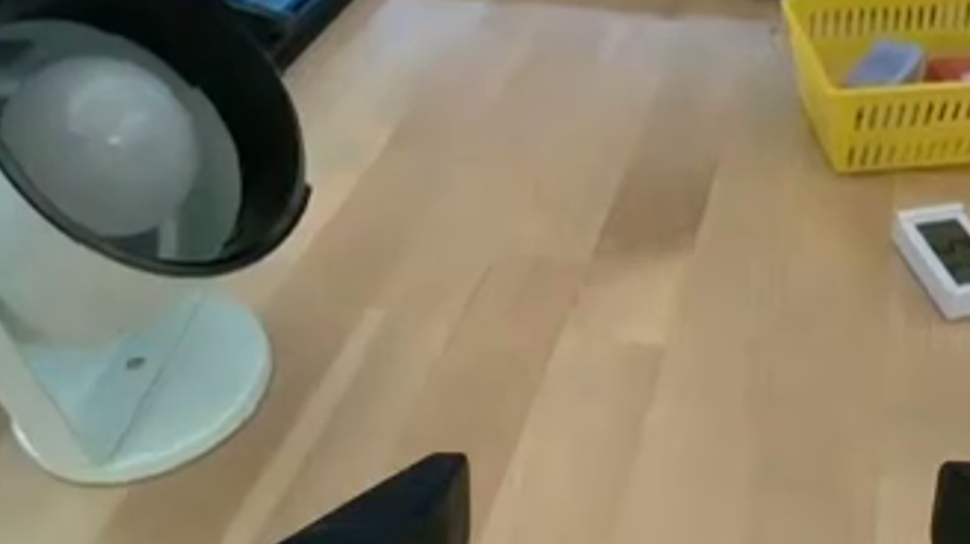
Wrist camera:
In an unaltered print of this photo, which half, right or left, should you tell a friend to check for the white lamp-like fixture?
[1] right [2] left
2
Someone directly behind the camera, looking where it looks, wants to face the white lamp-like fixture. Should they turn left or right?
[1] left [2] right
1
